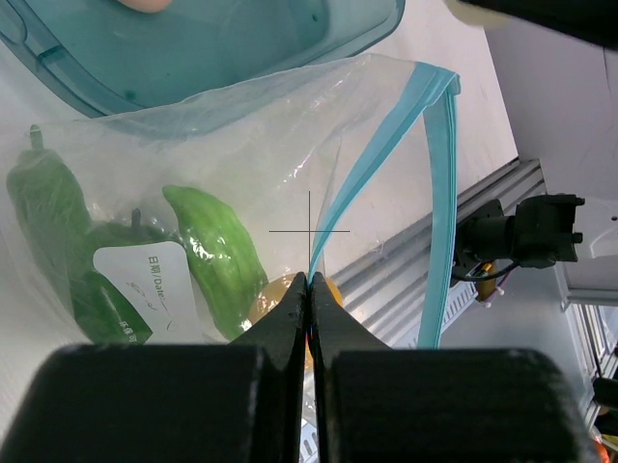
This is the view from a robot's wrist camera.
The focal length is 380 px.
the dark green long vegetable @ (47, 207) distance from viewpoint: 25.6 cm
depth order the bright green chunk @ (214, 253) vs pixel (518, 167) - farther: pixel (518, 167)
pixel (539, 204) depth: 48.1 cm
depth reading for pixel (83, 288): 25.3 cm
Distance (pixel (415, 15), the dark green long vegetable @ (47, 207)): 52.3 cm
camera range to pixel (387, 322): 45.7 cm
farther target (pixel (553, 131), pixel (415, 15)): pixel (553, 131)
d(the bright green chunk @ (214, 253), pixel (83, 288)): 9.2 cm
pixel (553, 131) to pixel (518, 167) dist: 9.2 cm
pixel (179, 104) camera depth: 32.1 cm
